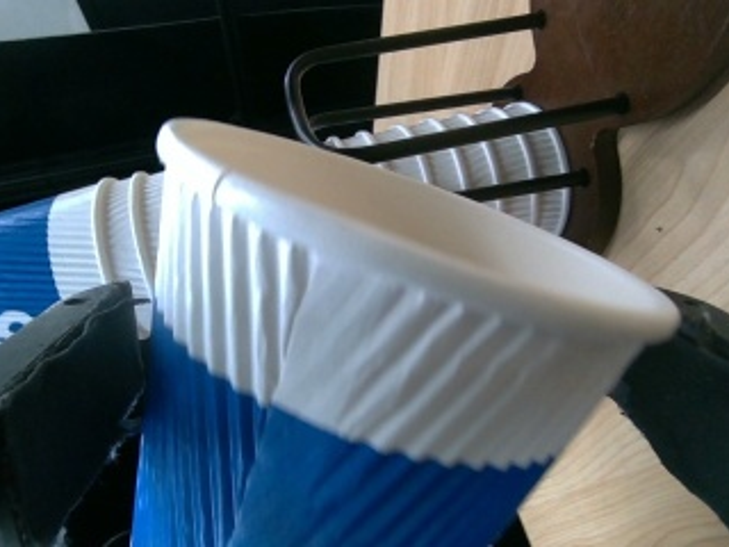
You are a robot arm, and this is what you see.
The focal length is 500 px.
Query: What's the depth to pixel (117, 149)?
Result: Roughly 126.6 cm from the viewpoint.
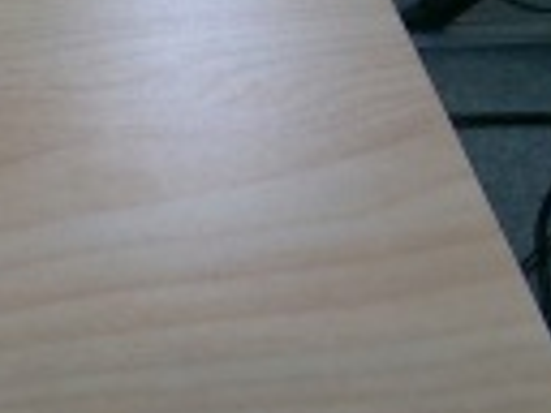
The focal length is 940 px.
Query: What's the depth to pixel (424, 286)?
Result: Roughly 18.2 cm from the viewpoint.
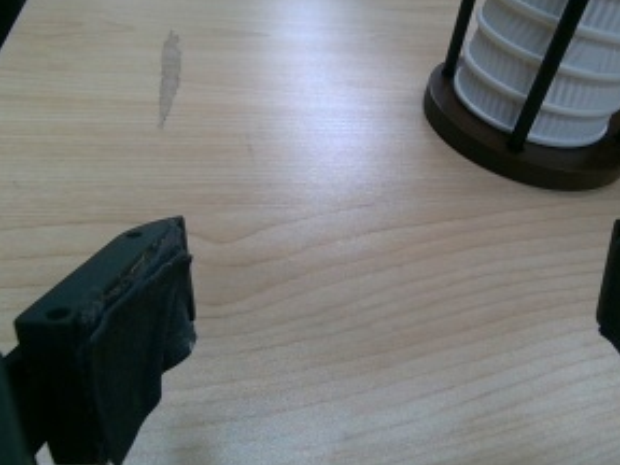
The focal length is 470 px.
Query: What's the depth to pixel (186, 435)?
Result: Roughly 11.5 cm from the viewpoint.
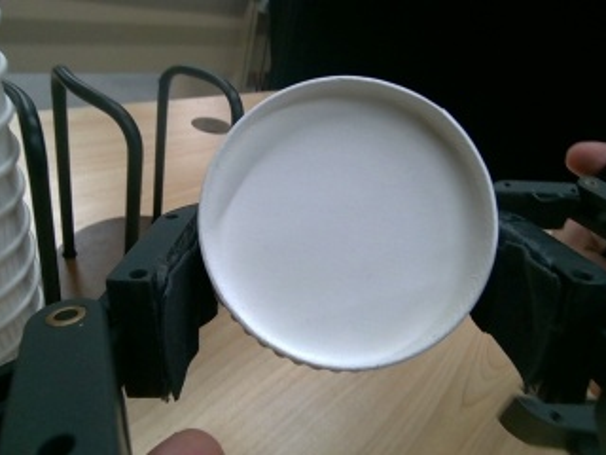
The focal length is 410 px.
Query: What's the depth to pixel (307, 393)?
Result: Roughly 22.9 cm from the viewpoint.
